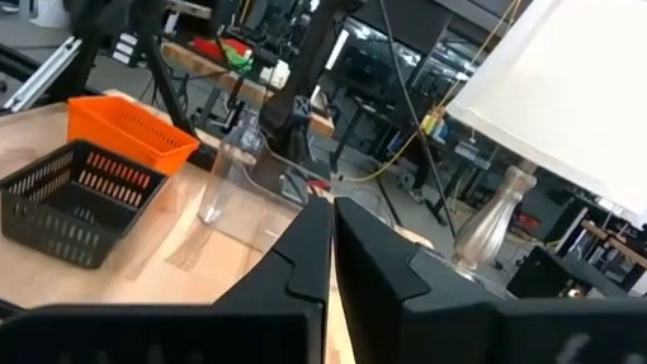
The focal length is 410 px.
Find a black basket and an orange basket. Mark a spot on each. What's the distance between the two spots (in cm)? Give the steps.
Black basket: pixel (76, 197), depth ≈ 46.8 cm
Orange basket: pixel (93, 109), depth ≈ 58.4 cm
Difference in the image plane ≈ 11.8 cm
Depth difference = 58.4 - 46.8 = 11.6 cm
Total distance = sqrt(difference in the image plane^2 + depth difference^2) = sqrt(11.8^2 + 11.6^2) = 16.5 cm
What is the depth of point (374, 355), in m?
0.072
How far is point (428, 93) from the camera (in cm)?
485.0
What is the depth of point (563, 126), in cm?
44.2
